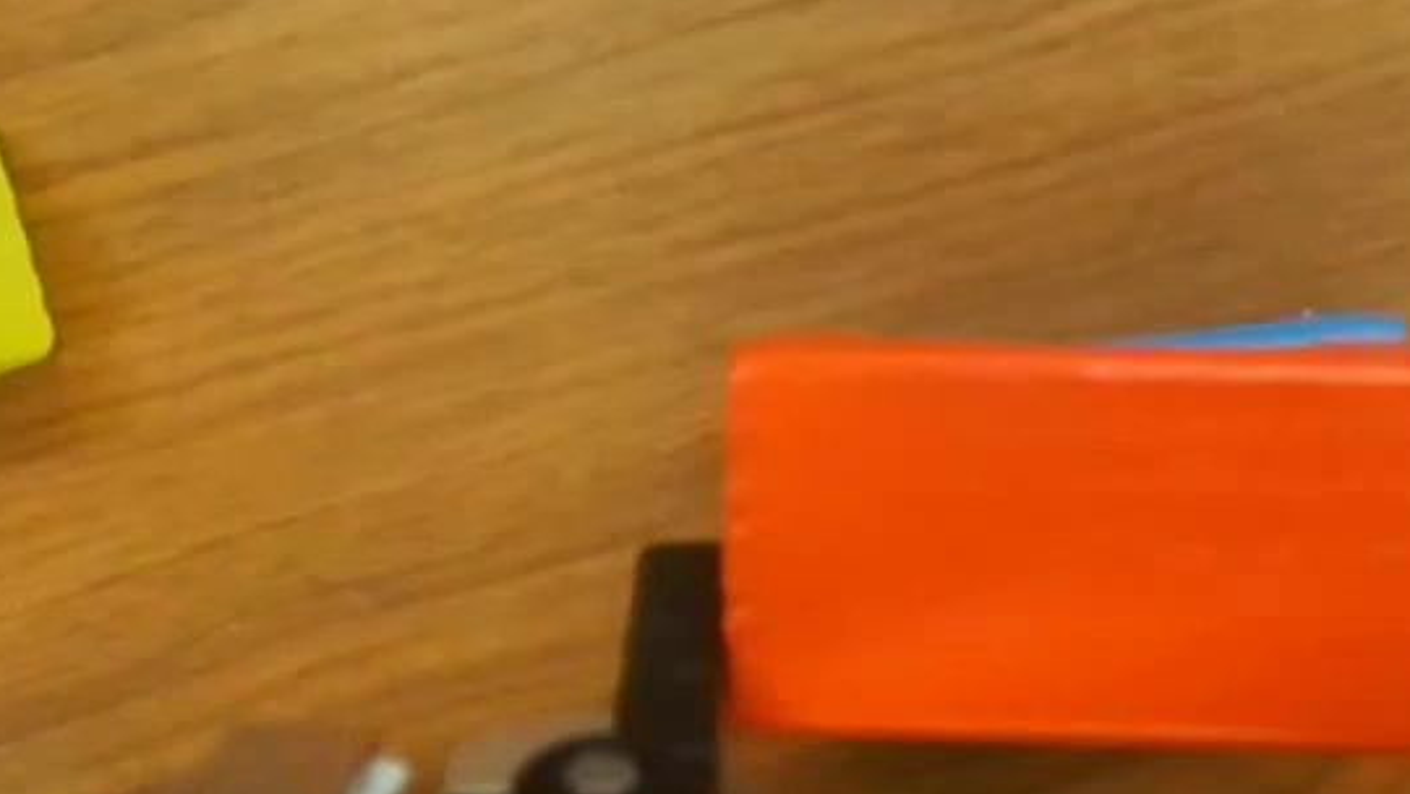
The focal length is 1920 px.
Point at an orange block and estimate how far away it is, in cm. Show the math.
Pixel: (1137, 547)
Opposite edges: (1128, 745), (1139, 351)
Size in the image = √((1139 - 1128)² + (745 - 351)²) = 394 px
True size ≈ 3.1 cm
Distance from the camera = focal length · true size / size in the image = 1920 · 3.1 / 394 = 15.1 cm
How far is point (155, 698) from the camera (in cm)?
21.5
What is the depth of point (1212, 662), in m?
0.148
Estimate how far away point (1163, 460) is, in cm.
14.7
